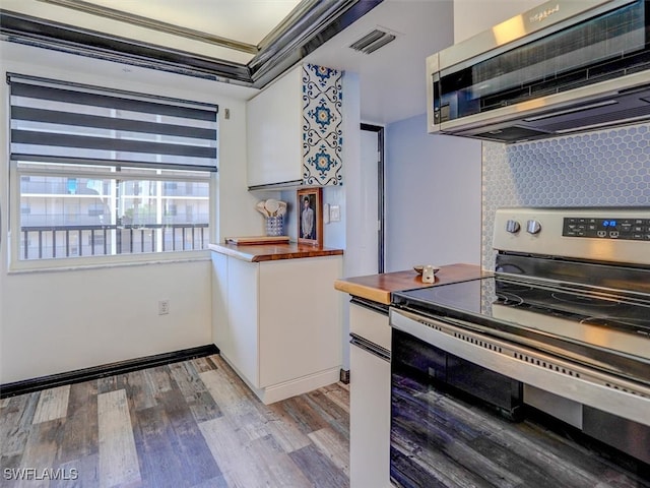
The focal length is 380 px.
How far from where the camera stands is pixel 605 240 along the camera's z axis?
3.86ft

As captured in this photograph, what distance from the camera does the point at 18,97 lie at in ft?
8.14

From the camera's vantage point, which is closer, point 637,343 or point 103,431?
point 637,343

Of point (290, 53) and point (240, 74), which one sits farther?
point (240, 74)

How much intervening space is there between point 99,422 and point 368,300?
5.97ft

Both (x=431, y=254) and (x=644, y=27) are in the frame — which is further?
(x=431, y=254)

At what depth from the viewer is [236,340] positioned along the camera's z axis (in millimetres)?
2686

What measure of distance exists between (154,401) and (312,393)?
989 millimetres

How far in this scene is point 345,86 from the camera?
2572 mm

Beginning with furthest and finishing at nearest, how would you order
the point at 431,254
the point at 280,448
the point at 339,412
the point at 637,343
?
1. the point at 431,254
2. the point at 339,412
3. the point at 280,448
4. the point at 637,343

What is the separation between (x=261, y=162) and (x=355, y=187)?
845mm

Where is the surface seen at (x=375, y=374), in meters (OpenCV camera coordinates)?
(0.18, 0.46, 1.37)

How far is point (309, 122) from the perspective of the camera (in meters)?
2.43

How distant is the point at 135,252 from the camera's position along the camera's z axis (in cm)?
298

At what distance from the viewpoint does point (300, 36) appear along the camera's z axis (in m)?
2.15

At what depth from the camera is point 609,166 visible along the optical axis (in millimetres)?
1232

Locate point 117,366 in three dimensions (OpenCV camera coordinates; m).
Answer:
(-1.53, 0.90, 2.82)

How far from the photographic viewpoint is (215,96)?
3135 millimetres

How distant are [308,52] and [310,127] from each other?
1.40 feet

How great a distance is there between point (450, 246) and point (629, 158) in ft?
7.96

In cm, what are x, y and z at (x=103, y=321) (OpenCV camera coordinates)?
(-161, 56, 279)

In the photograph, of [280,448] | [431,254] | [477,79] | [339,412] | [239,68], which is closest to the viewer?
[477,79]

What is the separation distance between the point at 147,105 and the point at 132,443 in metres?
2.29
